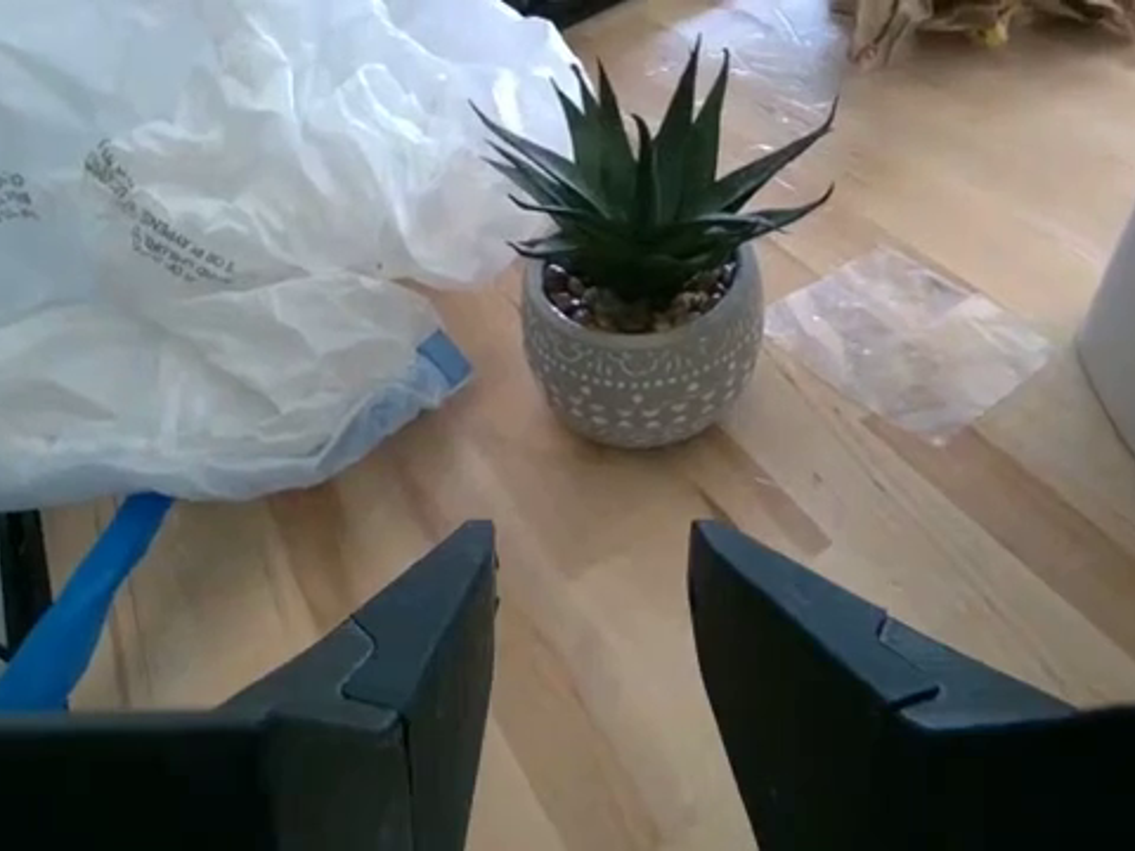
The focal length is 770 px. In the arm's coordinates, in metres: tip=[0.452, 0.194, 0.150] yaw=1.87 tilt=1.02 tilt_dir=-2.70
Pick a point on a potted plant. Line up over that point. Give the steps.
Potted plant: pixel (649, 261)
Going straight down, the gripper lands at: (682, 794)
Error right in the image ≈ 0.011 m (measured parallel to the ground, though from here the point appears left of the landing spot)
Error up in the image ≈ 0.148 m
Image right, in the arm's axes = (cos(yaw), sin(yaw)) = (cos(1.87), sin(1.87)) = (-0.295, 0.956)
Image up, in the arm's axes = (-sin(yaw), cos(yaw)) = (-0.956, -0.295)
Move = error right × image right + error up × image up = 0.011 × (-0.295, 0.956) + 0.148 × (-0.956, -0.295) = (-0.145, -0.033) m
New position = tip + move = (0.452, 0.194) + (-0.145, -0.033) = (0.307, 0.161) m
Length of the move = √((-0.145)² + (-0.033)²) = 0.149 m
Lined up already (within 0.02 m)? 0.149 ≥ 0.02, so no
